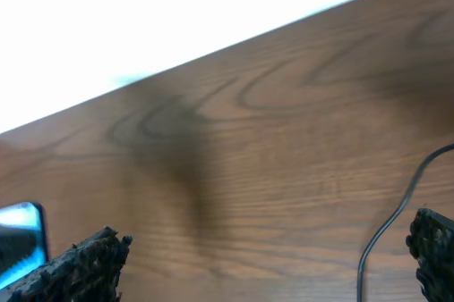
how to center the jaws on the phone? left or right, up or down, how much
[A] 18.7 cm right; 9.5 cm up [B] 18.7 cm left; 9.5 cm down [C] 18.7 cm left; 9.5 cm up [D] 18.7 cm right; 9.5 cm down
[B]
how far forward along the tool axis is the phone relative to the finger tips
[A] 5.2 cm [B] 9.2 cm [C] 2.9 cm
[B]
